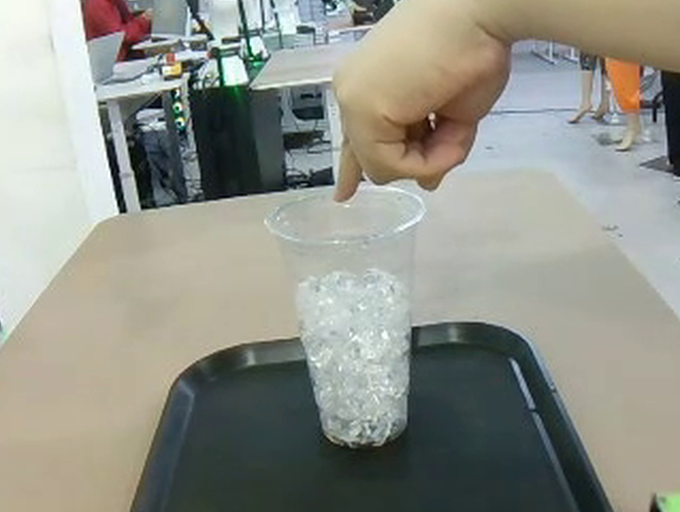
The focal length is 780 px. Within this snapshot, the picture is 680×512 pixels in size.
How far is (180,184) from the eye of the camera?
369.2 cm

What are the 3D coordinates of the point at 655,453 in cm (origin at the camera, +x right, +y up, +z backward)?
(18.0, -11.2, -41.0)

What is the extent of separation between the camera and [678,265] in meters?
2.65

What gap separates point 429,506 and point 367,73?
0.23 meters

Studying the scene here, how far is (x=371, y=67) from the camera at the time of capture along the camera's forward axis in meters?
0.37

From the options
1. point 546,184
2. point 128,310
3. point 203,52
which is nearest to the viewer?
point 128,310

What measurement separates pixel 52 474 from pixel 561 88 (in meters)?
5.54

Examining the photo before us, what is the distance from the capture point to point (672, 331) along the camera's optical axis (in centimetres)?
53.8

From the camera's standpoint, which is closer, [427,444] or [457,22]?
[457,22]

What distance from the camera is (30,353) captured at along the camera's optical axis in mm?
658

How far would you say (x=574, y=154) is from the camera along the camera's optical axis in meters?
4.00

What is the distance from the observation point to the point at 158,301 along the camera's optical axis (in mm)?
723

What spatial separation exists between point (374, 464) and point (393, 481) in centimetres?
2.2

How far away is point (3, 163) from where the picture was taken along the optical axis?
6.093ft

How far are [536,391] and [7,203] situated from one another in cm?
174.4

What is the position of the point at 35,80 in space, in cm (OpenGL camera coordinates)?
(-75.5, 43.8, -179.7)

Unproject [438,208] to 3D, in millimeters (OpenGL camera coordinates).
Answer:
(109, 54, -859)

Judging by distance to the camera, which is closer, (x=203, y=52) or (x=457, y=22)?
(x=457, y=22)

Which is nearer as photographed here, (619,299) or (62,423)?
(62,423)

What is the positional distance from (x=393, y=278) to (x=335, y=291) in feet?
0.11

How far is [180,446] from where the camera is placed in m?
0.48

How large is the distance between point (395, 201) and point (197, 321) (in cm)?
29.0

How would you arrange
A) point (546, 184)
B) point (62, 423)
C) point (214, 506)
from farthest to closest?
point (546, 184)
point (62, 423)
point (214, 506)
